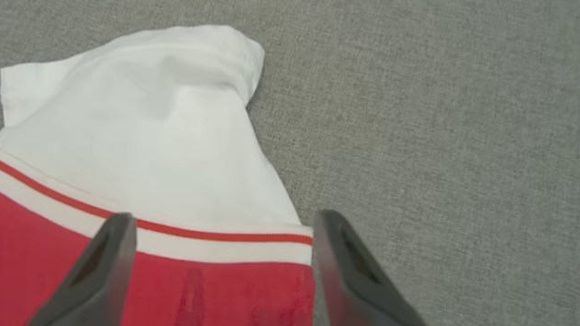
Operator: Need the camera-distance difference: the spot at column 157, row 24 minus the spot at column 55, row 178. Use a full sentence.
Robot: Relative to the spot at column 55, row 178, the spot at column 157, row 24 is further back by 46 millimeters.
Operator: camera to the spot at column 293, row 175 distance pls
Use a full sentence.
Robot: Relative to the camera, the spot at column 293, row 175 sits at a depth of 209 millimeters.
Operator: Quick check: how far is the spot at column 2, row 301 from the spot at column 288, row 119? Use a full sentence.
Robot: The 3D distance between the spot at column 2, row 301 and the spot at column 288, row 119 comes to 154 millimeters.
Operator: How far from the camera would you say the spot at column 476, row 302 is? Use a full sentence.
Robot: The spot at column 476, row 302 is at a depth of 200 millimeters.
Operator: Q: distance between the spot at column 476, row 302 and the spot at column 562, row 210? Use a full sentence.
Robot: Measured in 3D, the distance from the spot at column 476, row 302 to the spot at column 562, row 210 is 58 millimeters.
